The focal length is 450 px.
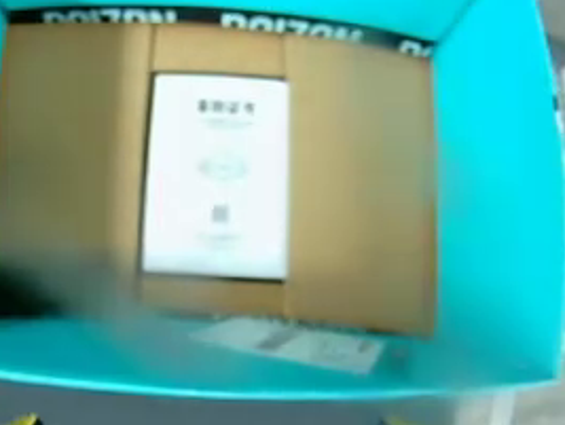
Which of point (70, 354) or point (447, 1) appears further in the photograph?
point (447, 1)

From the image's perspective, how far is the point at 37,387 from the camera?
30.7 cm

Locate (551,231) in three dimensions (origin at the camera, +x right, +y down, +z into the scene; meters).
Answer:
(0.163, 0.006, 0.236)

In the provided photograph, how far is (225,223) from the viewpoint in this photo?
34.8cm

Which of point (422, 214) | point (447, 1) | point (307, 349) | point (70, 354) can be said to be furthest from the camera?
point (422, 214)

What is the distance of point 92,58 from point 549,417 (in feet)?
1.95

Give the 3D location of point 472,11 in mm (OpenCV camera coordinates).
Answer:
(155, -162, 309)

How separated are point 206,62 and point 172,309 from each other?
20.5cm

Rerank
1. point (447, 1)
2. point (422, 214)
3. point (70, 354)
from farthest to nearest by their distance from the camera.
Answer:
point (422, 214)
point (447, 1)
point (70, 354)

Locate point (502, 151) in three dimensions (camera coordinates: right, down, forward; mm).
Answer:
(156, -47, 288)

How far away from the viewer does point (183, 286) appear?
1.108ft

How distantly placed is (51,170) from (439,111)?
0.33 m

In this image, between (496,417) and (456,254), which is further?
(496,417)

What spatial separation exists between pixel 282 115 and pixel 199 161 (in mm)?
78

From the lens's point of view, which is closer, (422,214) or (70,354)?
(70,354)

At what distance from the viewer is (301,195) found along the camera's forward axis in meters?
0.36

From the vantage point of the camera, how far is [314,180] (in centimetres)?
36.0

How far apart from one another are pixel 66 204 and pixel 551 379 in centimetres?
36.1

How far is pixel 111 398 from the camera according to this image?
0.32 meters

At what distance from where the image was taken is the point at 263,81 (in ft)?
1.20

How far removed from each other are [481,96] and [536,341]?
0.18 metres

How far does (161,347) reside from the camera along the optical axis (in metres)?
0.25

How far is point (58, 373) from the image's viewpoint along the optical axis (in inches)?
6.93
